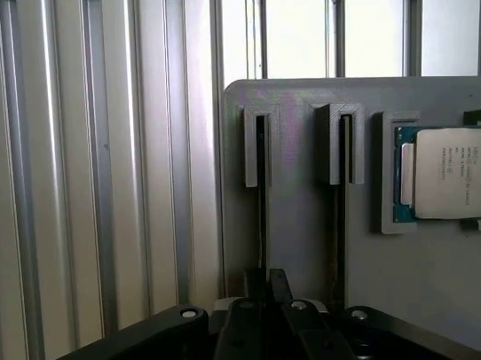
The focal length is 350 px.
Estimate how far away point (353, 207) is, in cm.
17.3
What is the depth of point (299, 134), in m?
0.169
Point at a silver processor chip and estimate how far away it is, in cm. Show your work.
Pixel: (454, 158)
Opposite edges: (453, 218), (455, 127)
Apparent size = sqrt((455 - 453)**2 + (218 - 127)**2) = 91 px
True size ~ 4.2 cm
Distance from the camera = focal length * true size / apparent size = 350 * 4.2 / 91 = 16.2 cm
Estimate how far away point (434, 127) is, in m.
0.160
